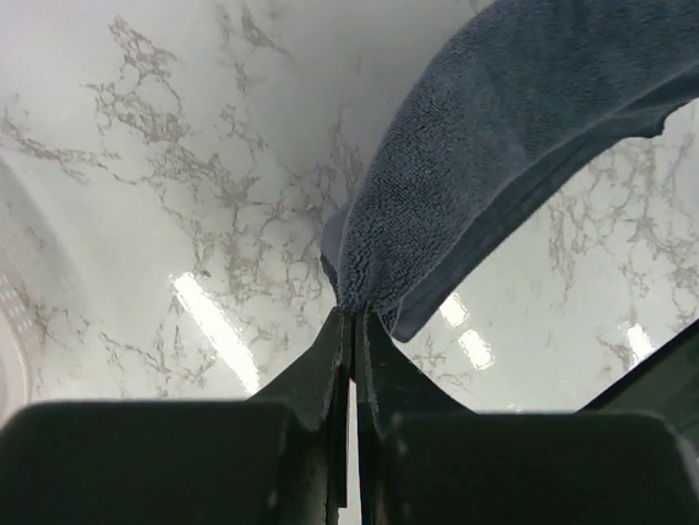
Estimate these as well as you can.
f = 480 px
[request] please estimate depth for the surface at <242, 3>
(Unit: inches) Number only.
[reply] 13.9
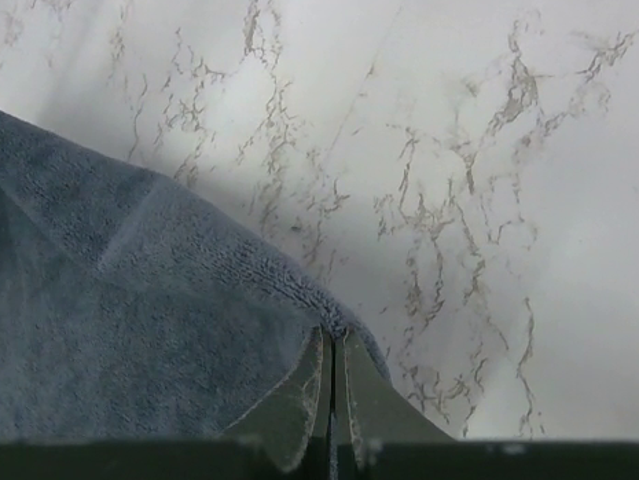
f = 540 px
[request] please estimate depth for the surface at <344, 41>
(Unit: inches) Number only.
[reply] 10.7
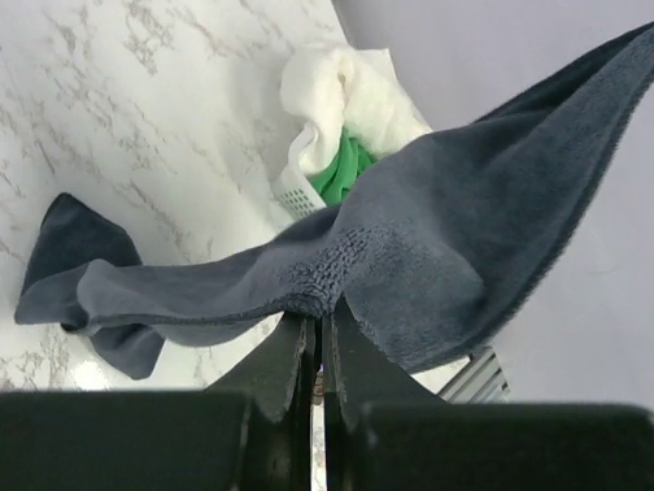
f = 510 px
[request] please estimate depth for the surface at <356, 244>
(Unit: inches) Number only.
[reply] 5.6
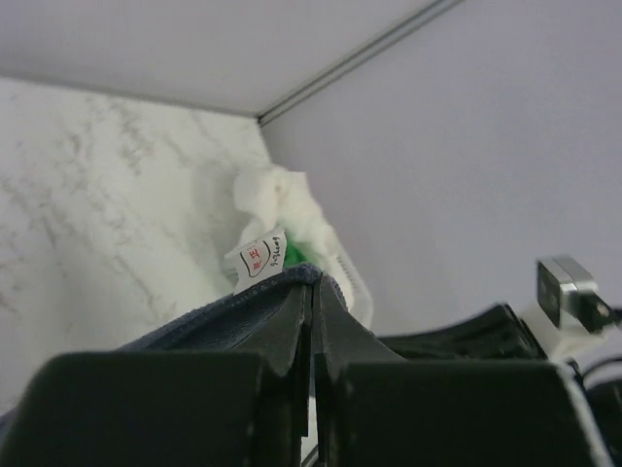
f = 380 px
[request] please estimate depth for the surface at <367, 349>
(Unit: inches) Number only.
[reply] 3.1
